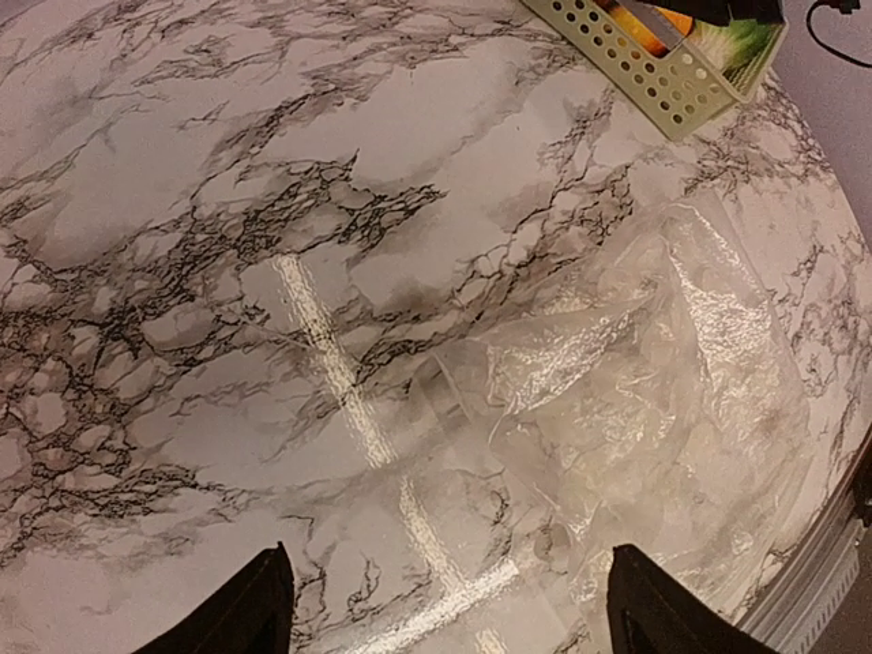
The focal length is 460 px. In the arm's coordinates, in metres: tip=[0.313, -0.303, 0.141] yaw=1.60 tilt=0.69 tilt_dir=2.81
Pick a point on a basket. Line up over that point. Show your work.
Basket: pixel (679, 89)
Going straight down, the gripper lands at: (376, 496)
Offset right in the picture: about 0.212 m
Offset up in the picture: about 0.271 m
Picture right, in the arm's axes = (cos(yaw), sin(yaw)) = (cos(1.60), sin(1.60)) = (-0.029, 1.000)
Picture up, in the arm's axes = (-sin(yaw), cos(yaw)) = (-1.000, -0.029)
Move = offset right * picture right + offset up * picture up = 0.212 * (-0.029, 1.000) + 0.271 * (-1.000, -0.029) = (-0.277, 0.204) m
New position = tip + move = (0.313, -0.303) + (-0.277, 0.204) = (0.036, -0.099) m
Length of the move = sqrt((-0.277)^2 + 0.204^2) = 0.344 m
Lined up before moving (within 0.02 m)? 0.344 >= 0.02, so no
